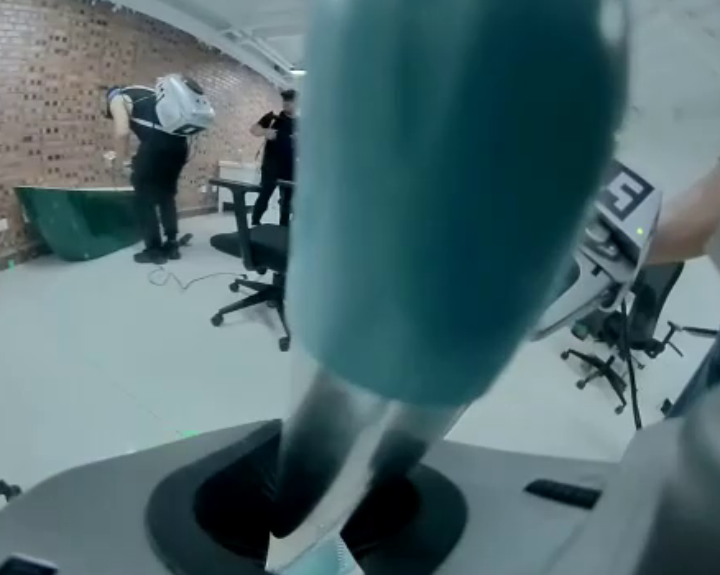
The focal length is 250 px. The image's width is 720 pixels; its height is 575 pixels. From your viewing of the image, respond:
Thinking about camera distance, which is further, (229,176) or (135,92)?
(229,176)

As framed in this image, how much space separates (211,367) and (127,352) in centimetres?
40.6

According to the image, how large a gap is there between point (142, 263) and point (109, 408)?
1.380 m

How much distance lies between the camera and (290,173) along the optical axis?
2.461 metres

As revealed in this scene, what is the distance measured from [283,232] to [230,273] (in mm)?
695

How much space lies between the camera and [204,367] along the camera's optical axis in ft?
2.860

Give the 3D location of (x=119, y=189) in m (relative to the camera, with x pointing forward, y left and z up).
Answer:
(1.355, 1.909, 0.850)

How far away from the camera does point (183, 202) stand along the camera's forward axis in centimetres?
265.5

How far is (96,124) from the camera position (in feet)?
3.983

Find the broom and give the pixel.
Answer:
(461, 143)

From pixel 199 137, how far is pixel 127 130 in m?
1.883

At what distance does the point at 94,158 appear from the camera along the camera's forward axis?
4.351 ft

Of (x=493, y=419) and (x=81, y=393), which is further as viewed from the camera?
(x=493, y=419)

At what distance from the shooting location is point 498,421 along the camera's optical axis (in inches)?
42.61

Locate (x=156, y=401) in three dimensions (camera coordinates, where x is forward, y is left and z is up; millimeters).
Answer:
(647, 707, -421)

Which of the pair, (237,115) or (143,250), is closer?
(143,250)

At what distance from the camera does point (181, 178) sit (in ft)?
8.213

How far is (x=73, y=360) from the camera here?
585 mm
